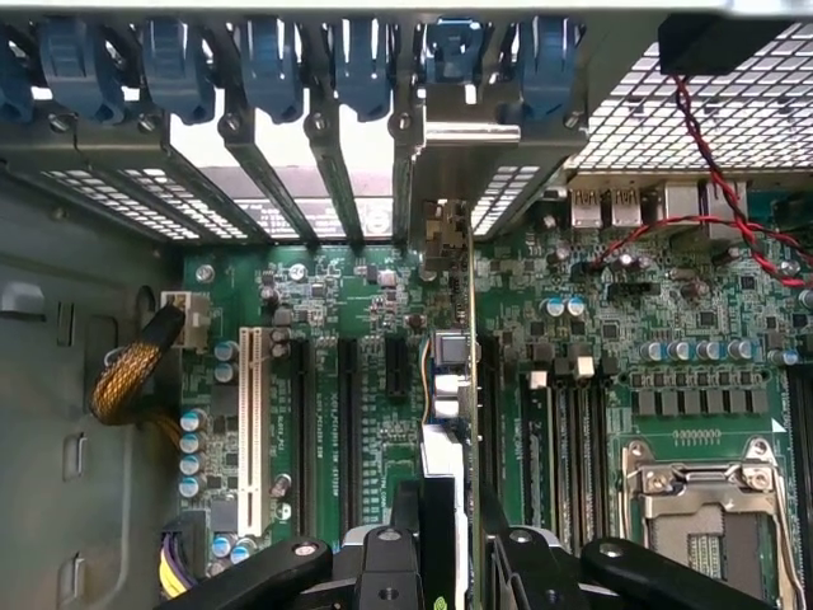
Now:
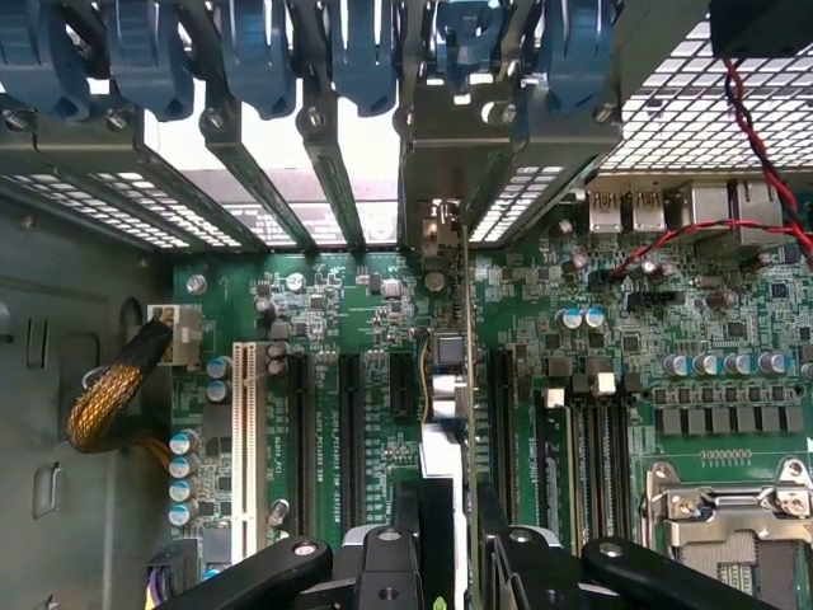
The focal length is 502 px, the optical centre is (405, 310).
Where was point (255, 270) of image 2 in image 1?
[260, 260]
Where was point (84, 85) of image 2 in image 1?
[119, 93]
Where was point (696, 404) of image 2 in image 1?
[670, 388]
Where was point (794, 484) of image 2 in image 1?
[759, 461]
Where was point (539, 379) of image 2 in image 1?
[524, 363]
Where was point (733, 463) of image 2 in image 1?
[704, 442]
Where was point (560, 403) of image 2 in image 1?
[543, 384]
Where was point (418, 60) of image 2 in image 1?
[410, 72]
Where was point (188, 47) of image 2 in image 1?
[210, 60]
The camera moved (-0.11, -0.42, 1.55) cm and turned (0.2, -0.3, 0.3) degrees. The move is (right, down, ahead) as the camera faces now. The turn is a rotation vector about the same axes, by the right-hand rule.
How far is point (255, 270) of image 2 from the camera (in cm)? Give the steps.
Match in image 1: (260, 260)
Lens distortion: small
With the camera's turn undone = (260, 260) rotated by (-0.2, 0.3, -0.3) degrees = (263, 263)
Parallax in x = 263 - 255 = 8 px, too small to triangulate
Depth by eye: about 21.2 cm
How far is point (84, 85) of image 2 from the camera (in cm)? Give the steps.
Match in image 1: (119, 93)
Lens distortion: small
With the camera's turn undone = (119, 93) rotated by (-0.2, 0.3, -0.3) degrees = (122, 97)
Parallax in x = 122 - 84 = 38 px
Pixels from centre = 122 - 405 = -283 px
Depth = (focal length * move right - pixels from centre * move ahead) / parallax = (502 * (-0.11) - (-283) * 1.55) / 38 = (-55.22 - (-438.65)) / 38 = 383.43 / 38 = 10.1 cm
